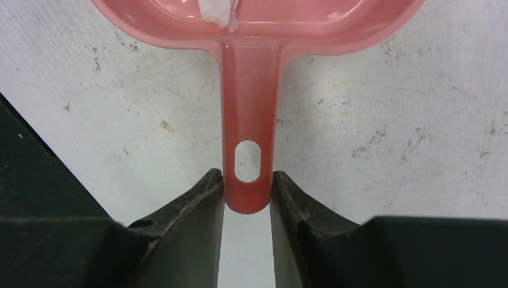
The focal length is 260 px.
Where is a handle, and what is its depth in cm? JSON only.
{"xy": [249, 61], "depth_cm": 11.3}
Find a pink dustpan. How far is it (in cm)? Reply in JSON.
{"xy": [290, 28], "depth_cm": 12.7}
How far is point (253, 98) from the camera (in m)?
0.118
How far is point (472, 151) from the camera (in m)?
0.189
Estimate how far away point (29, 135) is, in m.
0.197
